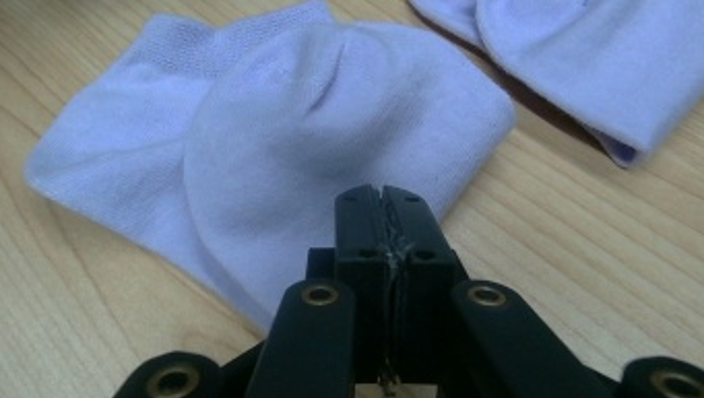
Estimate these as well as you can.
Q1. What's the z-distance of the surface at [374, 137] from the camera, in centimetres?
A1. 9.8 centimetres

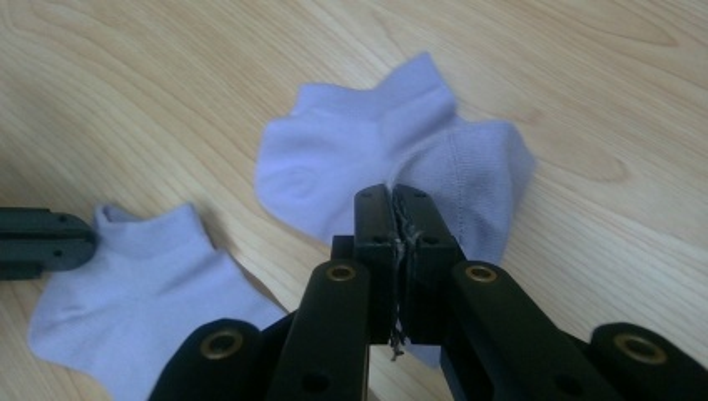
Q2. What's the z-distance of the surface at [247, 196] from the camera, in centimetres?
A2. 17.7 centimetres

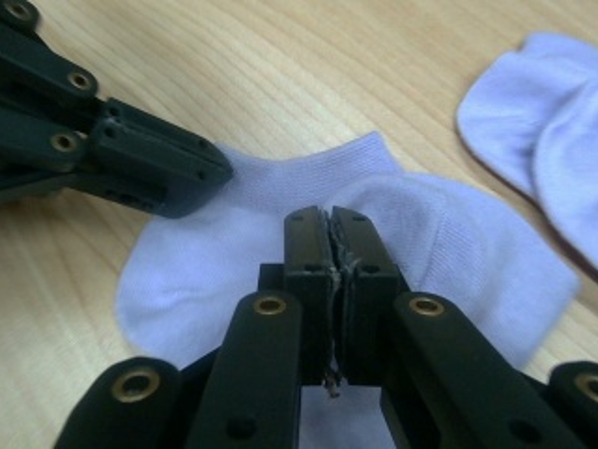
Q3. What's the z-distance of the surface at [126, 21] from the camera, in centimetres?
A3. 17.2 centimetres

